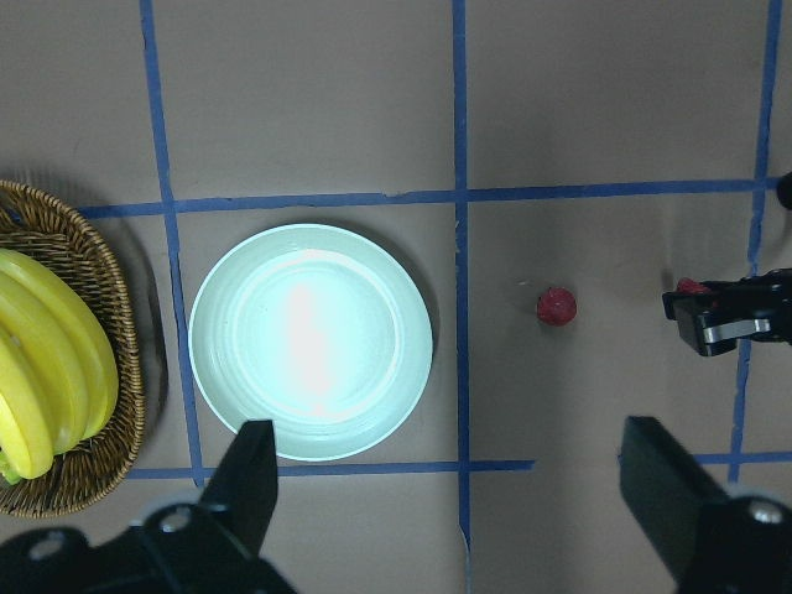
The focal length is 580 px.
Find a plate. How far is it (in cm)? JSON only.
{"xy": [311, 340], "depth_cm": 48.5}
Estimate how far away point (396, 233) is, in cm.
47.2
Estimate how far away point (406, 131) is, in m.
0.456
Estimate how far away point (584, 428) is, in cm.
50.6
